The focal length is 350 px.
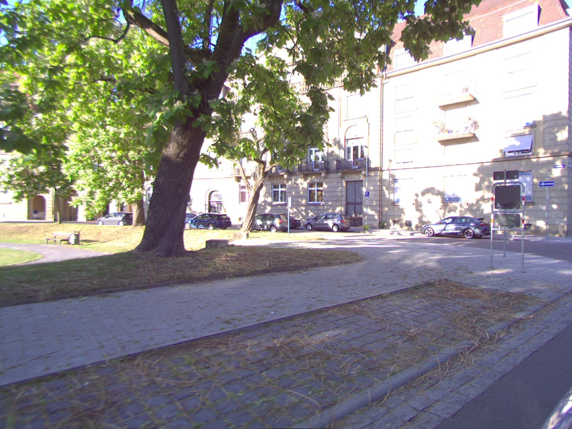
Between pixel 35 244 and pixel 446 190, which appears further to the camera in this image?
pixel 446 190

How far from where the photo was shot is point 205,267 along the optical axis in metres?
7.38

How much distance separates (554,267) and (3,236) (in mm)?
33297

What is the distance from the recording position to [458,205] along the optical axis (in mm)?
28233

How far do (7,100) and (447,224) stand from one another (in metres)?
23.5

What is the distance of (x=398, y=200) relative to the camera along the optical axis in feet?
105

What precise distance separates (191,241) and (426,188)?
20552 millimetres

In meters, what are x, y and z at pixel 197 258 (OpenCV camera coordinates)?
(-1.96, 0.95, 8.04)

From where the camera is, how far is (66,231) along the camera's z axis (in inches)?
1059

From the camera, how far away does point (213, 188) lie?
43980 mm

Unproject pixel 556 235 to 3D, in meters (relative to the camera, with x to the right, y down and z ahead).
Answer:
(17.73, 1.30, 22.69)

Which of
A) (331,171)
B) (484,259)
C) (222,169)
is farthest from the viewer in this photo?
(222,169)

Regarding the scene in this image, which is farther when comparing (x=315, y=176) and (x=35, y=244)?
(x=315, y=176)

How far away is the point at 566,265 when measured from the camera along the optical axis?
9683 millimetres

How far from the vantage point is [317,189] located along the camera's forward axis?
3777 cm

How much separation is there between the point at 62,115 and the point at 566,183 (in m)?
28.4

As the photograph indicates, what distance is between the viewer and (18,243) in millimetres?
22987

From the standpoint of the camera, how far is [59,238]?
23025mm

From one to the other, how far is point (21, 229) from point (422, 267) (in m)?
31.0

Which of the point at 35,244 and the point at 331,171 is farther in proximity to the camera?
the point at 331,171

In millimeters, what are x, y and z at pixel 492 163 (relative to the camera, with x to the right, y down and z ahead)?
(15739, -3743, 26408)

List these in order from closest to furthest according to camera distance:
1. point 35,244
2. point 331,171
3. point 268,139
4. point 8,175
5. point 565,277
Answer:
point 565,277 < point 268,139 < point 35,244 < point 8,175 < point 331,171

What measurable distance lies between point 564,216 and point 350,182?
17.3 m
